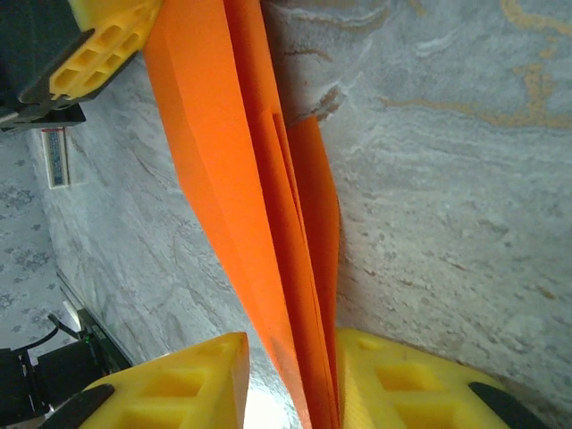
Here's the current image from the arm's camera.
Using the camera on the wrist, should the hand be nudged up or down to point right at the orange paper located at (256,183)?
up
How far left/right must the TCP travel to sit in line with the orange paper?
left 0.9 cm
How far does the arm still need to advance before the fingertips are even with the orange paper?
2.2 cm
